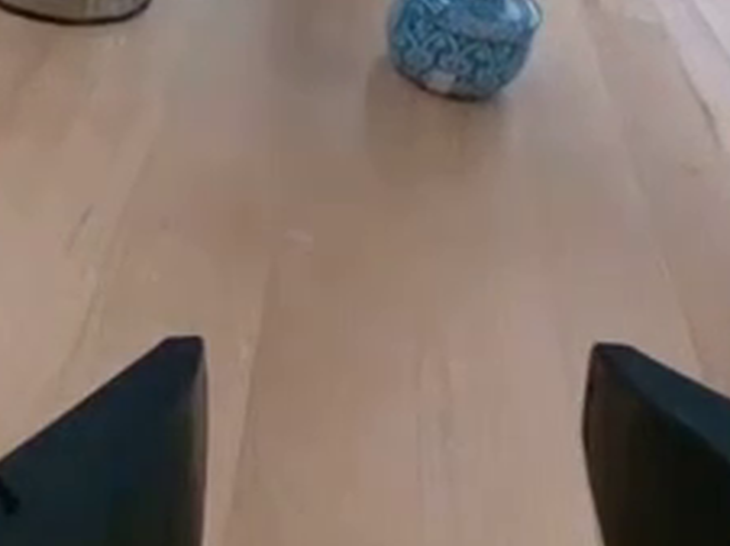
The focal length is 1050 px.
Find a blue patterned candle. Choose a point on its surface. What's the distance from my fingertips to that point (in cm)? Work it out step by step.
Where the fingertips would meet: pixel (409, 388), depth: about 10.9 cm
Blue patterned candle: pixel (460, 27), depth: about 42.7 cm
Forward = object depth - fingertip depth = 42.7 - 10.9 = 31.8 cm
Right of the fingertips: about 5.1 cm
Down from the fingertips: about -9.2 cm
Straight-line distance = sqrt(forward^2 + right^2 + down^2) = sqrt(31.8^2 + 5.1^2 + (-9.2)^2) = 33.5 cm
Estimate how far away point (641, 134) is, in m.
0.46
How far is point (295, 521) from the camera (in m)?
0.25
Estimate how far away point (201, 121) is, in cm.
38.2
